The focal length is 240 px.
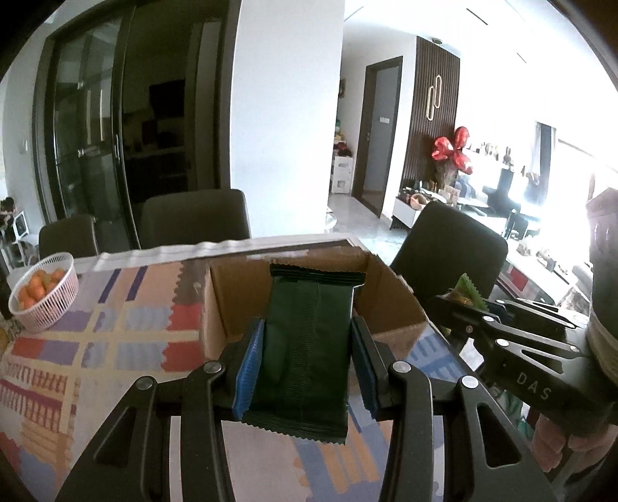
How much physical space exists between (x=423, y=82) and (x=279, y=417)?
9.239 feet

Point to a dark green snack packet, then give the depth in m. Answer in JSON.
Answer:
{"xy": [309, 340], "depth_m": 0.113}

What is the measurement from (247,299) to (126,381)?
251mm

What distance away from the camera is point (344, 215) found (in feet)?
9.500

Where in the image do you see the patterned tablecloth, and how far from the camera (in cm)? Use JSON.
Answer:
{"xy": [128, 340], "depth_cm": 32.4}

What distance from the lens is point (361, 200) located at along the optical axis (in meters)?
3.502

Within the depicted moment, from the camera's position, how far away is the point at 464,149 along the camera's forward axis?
2158 mm

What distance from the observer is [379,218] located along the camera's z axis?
115.21 inches

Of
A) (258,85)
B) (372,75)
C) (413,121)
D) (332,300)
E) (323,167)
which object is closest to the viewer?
(332,300)

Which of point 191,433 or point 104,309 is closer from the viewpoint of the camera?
point 191,433

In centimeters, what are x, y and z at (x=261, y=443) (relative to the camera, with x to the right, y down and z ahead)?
(-5.6, 22.5, 22.9)

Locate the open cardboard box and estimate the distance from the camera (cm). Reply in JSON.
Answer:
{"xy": [232, 305], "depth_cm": 32.8}

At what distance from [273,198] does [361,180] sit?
255.0cm

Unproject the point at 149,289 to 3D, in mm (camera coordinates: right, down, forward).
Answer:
(-349, 61, 444)

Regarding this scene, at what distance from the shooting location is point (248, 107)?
1048mm

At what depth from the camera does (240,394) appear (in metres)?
0.071

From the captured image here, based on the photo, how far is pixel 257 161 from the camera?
48.69 inches

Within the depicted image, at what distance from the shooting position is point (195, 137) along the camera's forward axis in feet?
4.092

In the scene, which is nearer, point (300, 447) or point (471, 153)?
point (300, 447)

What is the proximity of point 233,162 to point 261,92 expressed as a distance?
1.405 feet
